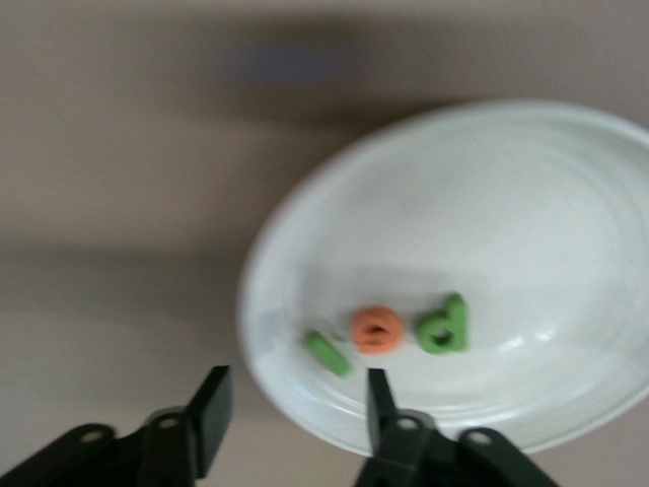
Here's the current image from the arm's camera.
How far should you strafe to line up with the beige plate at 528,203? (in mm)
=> right by 95 mm
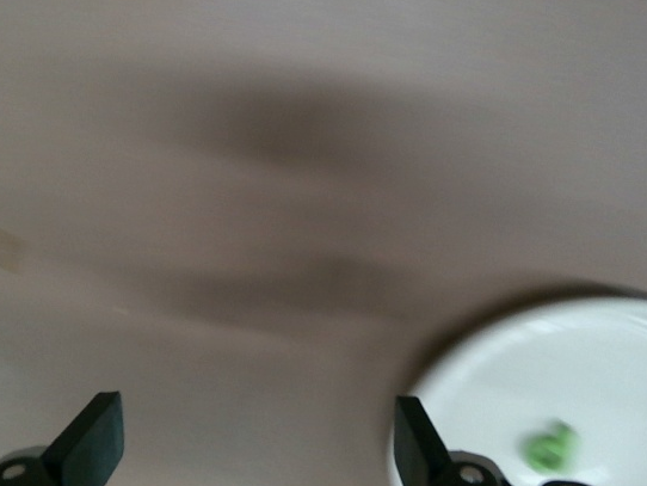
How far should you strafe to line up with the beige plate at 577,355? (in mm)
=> right by 165 mm
